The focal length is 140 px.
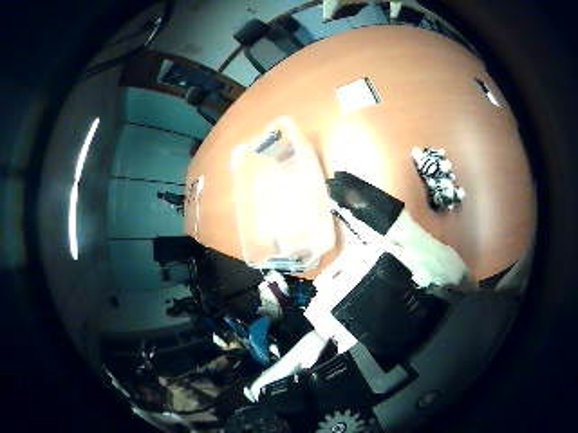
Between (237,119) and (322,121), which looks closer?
(322,121)

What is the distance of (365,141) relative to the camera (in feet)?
1.242

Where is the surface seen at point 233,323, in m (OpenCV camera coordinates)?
(-0.300, 0.635, 0.605)

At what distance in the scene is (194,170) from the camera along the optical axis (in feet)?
5.620

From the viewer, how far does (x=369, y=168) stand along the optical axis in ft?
1.232

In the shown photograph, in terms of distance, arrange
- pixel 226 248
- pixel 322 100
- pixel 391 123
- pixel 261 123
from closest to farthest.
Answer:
1. pixel 391 123
2. pixel 322 100
3. pixel 261 123
4. pixel 226 248

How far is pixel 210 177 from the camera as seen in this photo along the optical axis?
1.199 metres

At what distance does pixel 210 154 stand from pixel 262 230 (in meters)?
1.236

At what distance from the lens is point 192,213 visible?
5.240ft

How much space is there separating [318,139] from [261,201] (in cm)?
34.8

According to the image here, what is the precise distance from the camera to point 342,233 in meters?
0.427

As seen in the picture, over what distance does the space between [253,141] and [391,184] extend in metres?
0.481

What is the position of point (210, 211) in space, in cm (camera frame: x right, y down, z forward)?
(-69.4, -0.4, 114.3)

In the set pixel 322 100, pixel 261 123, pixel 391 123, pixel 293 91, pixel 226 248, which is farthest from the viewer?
pixel 226 248

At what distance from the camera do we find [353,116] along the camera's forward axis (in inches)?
15.73

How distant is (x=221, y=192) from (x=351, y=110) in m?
0.994

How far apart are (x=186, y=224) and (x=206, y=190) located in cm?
102.2

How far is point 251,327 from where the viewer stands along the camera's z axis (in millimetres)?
543

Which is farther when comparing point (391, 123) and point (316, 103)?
point (316, 103)

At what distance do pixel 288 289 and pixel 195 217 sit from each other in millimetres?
1328

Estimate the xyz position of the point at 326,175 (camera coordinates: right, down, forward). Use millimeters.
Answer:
(141, -131, 469)

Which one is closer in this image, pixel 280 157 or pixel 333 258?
pixel 333 258

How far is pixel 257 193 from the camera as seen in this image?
1.889 ft
